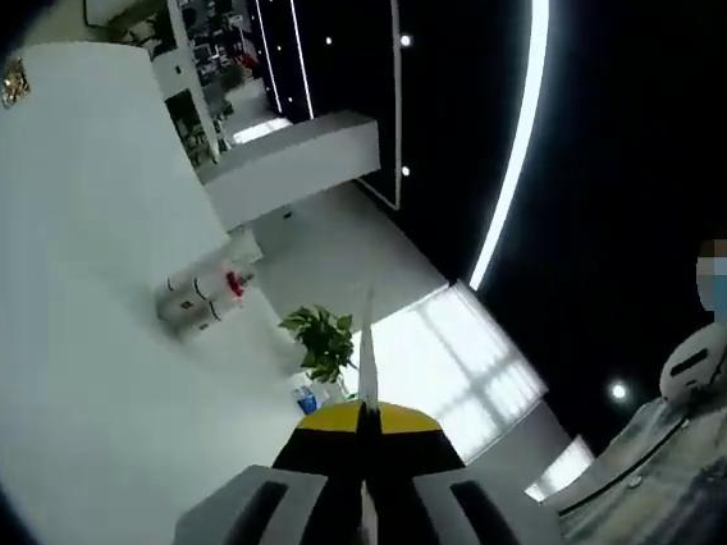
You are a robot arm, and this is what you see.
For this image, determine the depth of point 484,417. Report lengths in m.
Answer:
approximately 2.139 metres
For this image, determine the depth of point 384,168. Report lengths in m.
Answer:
approximately 3.620 metres
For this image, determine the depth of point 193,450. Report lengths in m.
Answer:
approximately 0.223 metres
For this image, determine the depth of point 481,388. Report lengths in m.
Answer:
approximately 2.316 metres
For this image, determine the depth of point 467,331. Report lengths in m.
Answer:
approximately 2.699 metres
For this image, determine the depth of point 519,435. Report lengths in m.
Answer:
approximately 1.966 metres
